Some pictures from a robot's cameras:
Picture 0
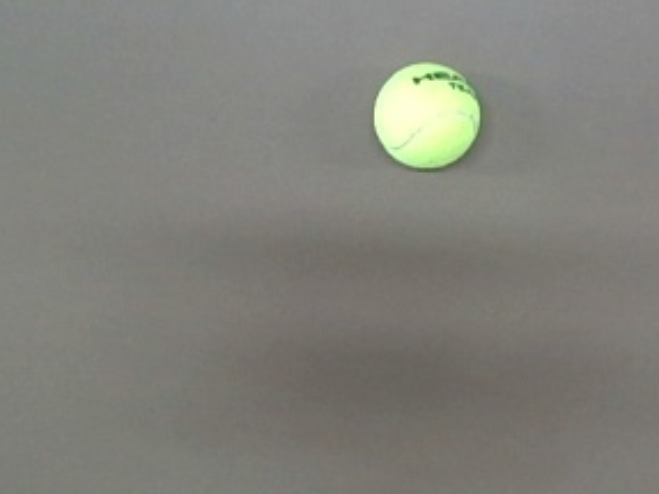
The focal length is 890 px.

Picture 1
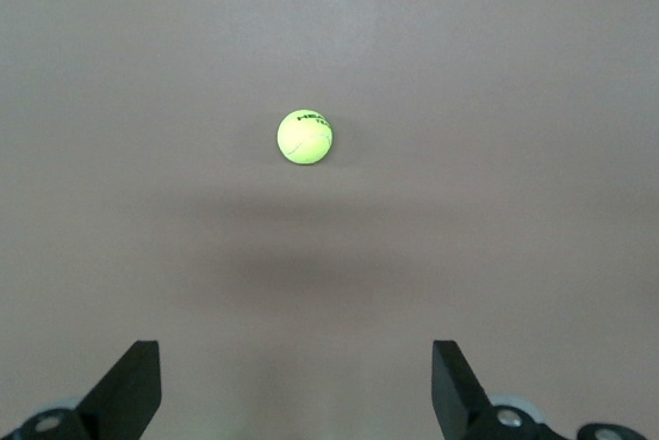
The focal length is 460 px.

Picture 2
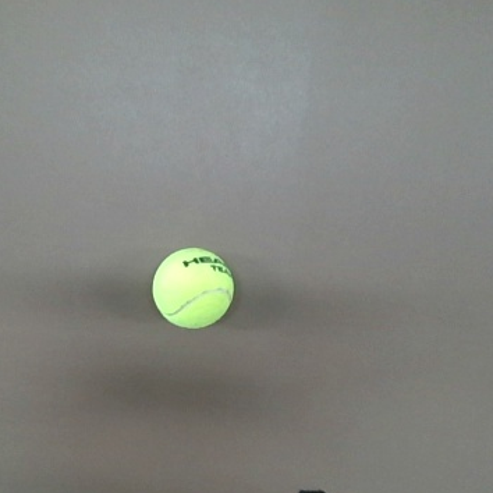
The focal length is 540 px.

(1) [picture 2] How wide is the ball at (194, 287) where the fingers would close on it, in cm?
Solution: I'd put it at 6.5 cm.
